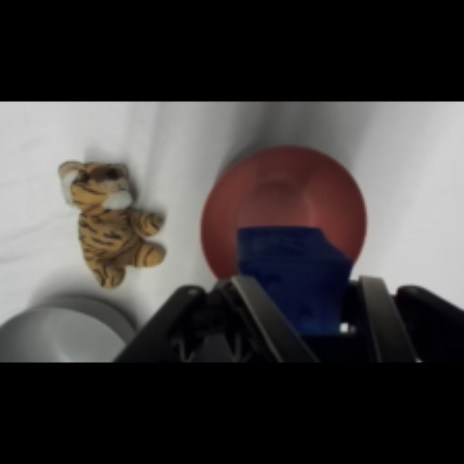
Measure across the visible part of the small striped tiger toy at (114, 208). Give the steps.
Actual size ≈ 12.6 cm
Edge pixels: (100, 162), (133, 267)
Size in pixels = √((133 − 100)² + (267 − 162)²) = 110 px
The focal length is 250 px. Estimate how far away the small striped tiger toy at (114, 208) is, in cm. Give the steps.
Depth = focal length × actual size ÷ size in pixels = 250 × 12.6 ÷ 110 = 28.6 cm
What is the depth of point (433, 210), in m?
0.327
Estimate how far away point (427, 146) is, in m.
0.306
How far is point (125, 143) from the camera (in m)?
0.295
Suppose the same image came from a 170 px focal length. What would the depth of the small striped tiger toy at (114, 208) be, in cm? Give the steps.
Depth = focal length × actual size ÷ size in pixels = 170 × 12.6 ÷ 110 = 19.5 cm
